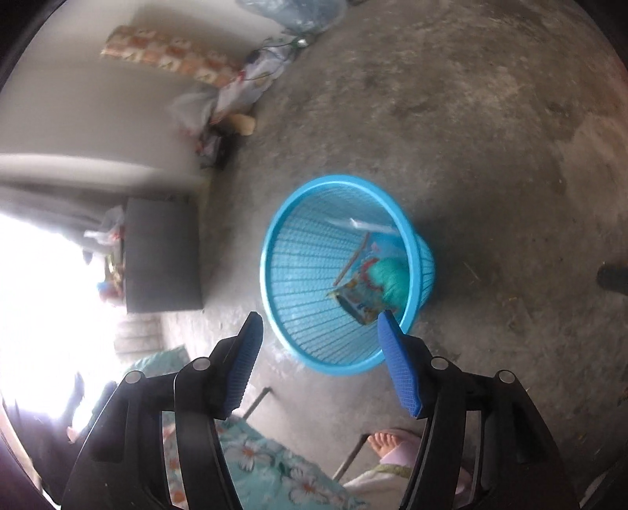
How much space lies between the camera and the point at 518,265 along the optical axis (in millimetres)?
300

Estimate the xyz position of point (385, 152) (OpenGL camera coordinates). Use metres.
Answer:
(0.138, 0.226, -0.470)

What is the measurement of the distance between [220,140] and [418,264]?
961mm

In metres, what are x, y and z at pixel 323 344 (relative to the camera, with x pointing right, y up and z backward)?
(0.004, -0.128, -0.341)

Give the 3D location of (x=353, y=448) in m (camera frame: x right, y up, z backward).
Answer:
(0.085, -0.499, -0.485)

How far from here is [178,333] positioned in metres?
1.42

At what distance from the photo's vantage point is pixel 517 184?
0.973ft

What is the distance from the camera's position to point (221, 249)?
935 mm

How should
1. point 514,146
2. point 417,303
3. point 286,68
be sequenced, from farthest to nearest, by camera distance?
point 286,68 > point 514,146 > point 417,303

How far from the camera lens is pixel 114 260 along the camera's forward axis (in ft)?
2.76

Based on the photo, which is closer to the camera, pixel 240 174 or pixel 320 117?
pixel 320 117

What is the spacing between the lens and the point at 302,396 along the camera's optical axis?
610mm

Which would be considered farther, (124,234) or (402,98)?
(124,234)

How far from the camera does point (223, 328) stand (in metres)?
0.92

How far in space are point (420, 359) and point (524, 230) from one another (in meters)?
0.38

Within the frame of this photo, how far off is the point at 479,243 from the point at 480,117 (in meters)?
0.25

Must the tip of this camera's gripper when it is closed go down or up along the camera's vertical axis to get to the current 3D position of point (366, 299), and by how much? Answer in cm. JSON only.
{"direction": "down", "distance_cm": 3.4}

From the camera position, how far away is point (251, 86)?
753 millimetres

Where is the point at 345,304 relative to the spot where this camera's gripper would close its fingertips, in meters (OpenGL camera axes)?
(0.042, -0.046, -0.290)

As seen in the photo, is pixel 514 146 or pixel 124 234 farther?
pixel 124 234

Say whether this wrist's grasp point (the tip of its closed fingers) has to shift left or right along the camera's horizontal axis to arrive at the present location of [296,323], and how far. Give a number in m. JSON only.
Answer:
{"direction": "left", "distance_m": 0.039}

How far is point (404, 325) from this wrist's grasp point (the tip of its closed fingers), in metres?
0.13

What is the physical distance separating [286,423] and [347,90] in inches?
40.23

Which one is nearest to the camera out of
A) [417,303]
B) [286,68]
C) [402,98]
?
[417,303]

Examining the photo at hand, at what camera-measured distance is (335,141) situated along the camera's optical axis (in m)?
0.56

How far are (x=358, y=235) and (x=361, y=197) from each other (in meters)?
0.15

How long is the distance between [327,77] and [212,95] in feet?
2.22
